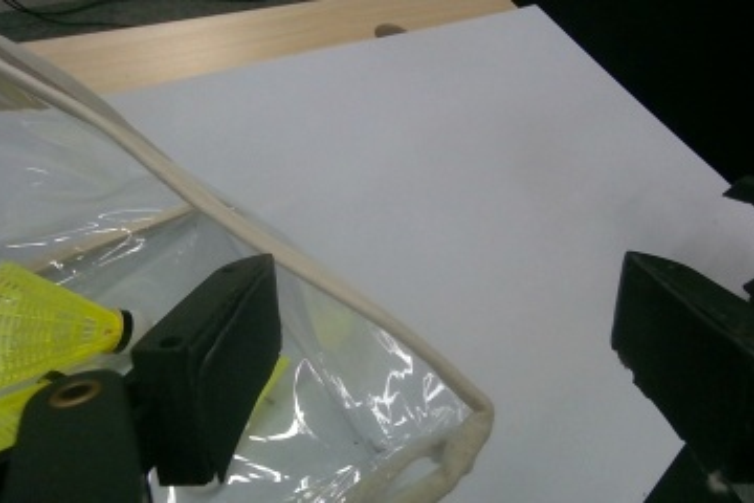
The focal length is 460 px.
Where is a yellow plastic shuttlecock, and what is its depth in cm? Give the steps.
Pixel: (36, 330)
Edge pixels: (20, 266), (53, 367)
Apparent span = sqrt((53 - 20)**2 + (367 - 266)**2) = 106 px
True span ~ 5.6 cm
Depth = focal length * true span / apparent span = 460 * 5.6 / 106 = 24.3 cm
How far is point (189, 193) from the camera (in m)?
0.12
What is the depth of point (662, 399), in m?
0.08
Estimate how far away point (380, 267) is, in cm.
36.8
